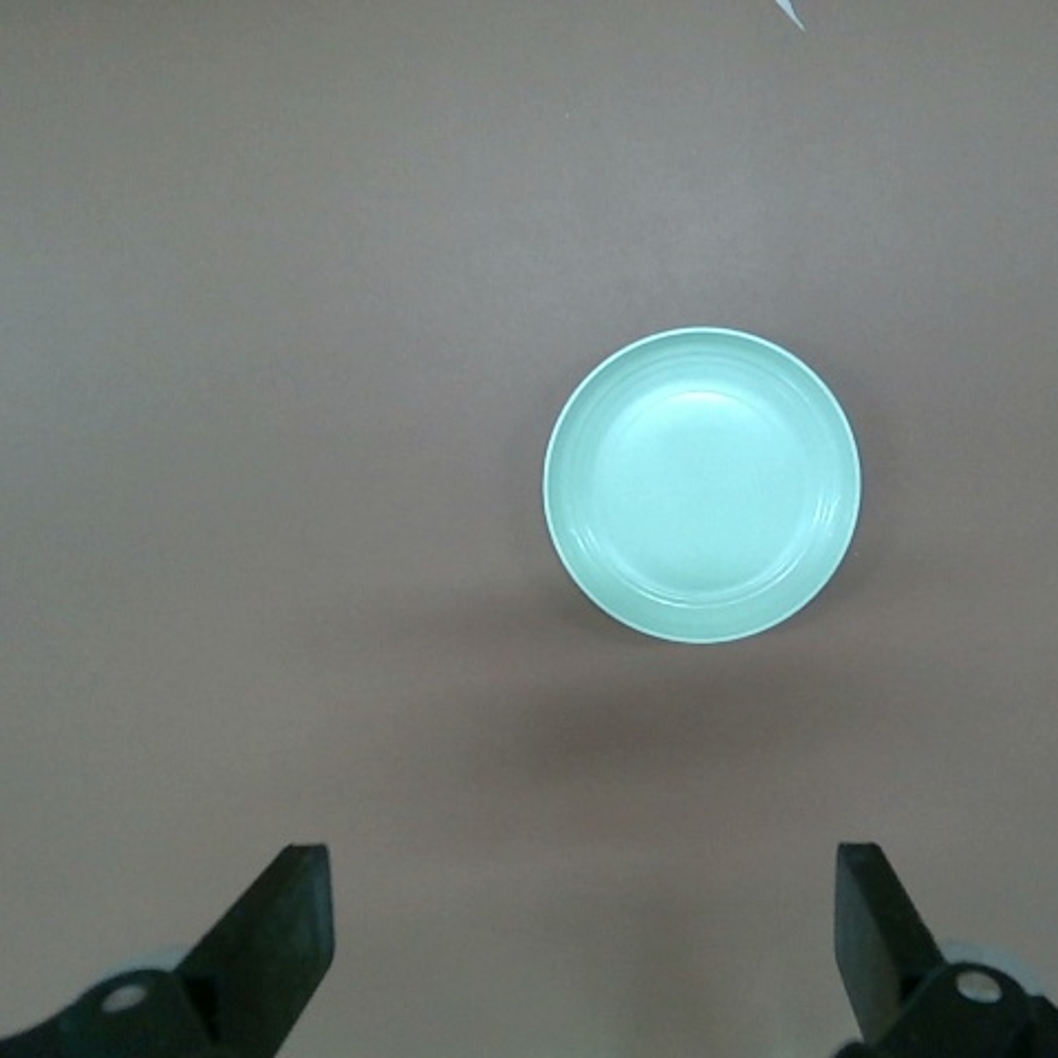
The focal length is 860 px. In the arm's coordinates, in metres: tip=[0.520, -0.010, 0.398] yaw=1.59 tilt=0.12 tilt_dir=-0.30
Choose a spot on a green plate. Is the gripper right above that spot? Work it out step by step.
Green plate: pixel (699, 488)
Going straight down, the gripper lands at: (645, 512)
Gap right in the image ≈ 0.034 m
Gap up in the image ≈ 0.014 m
Image right, in the arm's axes = (cos(yaw), sin(yaw)) = (cos(1.59), sin(1.59)) = (-0.019, 1.000)
Image up, in the arm's axes = (-sin(yaw), cos(yaw)) = (-1.000, -0.019)
Move = gap right × image right + gap up × image up = 0.034 × (-0.019, 1.000) + 0.014 × (-1.000, -0.019) = (-0.015, 0.034) m
Goal = tip + move = (0.520, -0.010) + (-0.015, 0.034) = (0.505, 0.024) m
Distance to move = √((-0.015)² + 0.034²) = 0.037 m
Lined up (within 0.02 m)? 0.037 ≥ 0.02, so no
